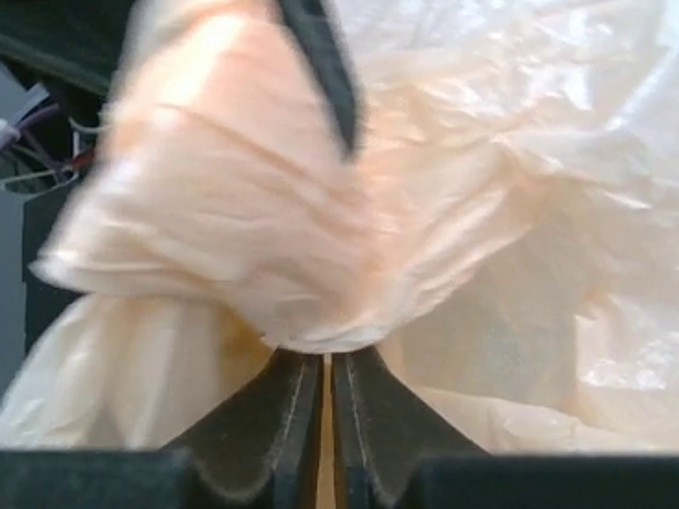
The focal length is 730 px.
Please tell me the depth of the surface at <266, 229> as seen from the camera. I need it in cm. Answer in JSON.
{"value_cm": 9.1}

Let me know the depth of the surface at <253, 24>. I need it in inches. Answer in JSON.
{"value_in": 3.3}

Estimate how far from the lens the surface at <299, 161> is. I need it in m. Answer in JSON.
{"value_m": 0.091}

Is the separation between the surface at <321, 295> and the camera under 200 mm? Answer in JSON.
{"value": true}

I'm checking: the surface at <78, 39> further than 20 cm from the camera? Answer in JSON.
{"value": false}

